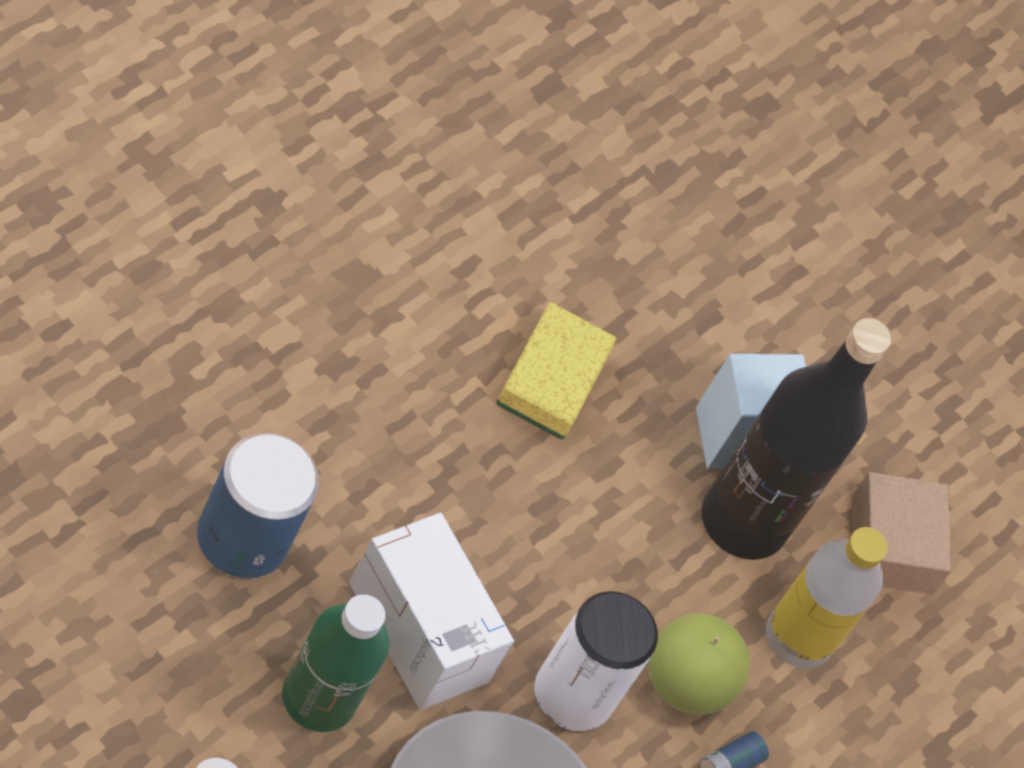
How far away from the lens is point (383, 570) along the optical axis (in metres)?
3.14

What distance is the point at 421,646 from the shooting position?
3124mm

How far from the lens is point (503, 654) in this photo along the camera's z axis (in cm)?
314.5

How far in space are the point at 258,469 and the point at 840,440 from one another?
450 mm

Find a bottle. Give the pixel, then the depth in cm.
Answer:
(793,449), 316.8 cm

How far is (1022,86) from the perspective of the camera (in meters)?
3.64

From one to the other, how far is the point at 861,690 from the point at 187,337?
2.004 feet

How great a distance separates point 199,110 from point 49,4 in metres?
0.15

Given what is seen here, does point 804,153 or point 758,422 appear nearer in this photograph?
point 758,422

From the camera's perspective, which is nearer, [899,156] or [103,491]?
[103,491]

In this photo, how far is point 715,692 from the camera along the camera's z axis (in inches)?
125.09

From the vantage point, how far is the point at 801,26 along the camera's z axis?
3.60 meters

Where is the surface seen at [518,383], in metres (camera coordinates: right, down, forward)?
(0.005, 0.000, 3.301)

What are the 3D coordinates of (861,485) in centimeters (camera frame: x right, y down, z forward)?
(28.7, 8.3, 335.0)

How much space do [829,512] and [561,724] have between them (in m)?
0.33

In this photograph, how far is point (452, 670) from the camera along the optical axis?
3.11m

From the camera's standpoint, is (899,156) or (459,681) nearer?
(459,681)

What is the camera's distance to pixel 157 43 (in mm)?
3405
